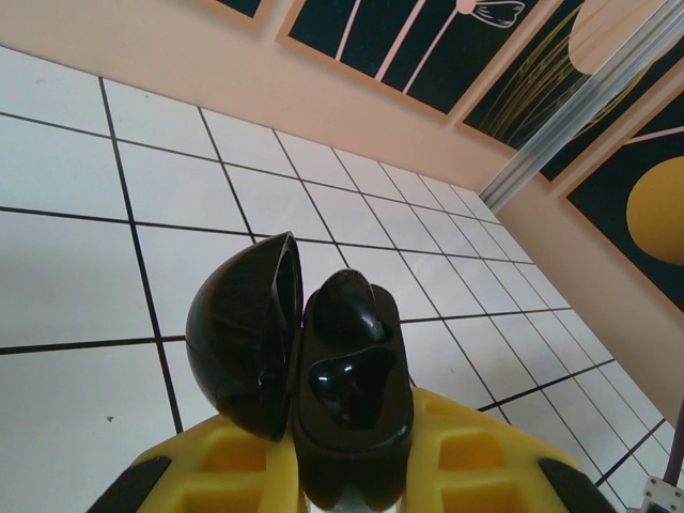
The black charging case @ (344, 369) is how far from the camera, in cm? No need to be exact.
7 centimetres.

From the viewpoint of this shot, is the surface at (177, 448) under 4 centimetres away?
No.

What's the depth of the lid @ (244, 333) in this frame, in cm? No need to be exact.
6 centimetres.

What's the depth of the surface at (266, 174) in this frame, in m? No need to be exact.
0.46 metres.

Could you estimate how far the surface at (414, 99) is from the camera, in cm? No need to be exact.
61 centimetres.

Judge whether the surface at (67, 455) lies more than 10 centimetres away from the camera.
Yes.

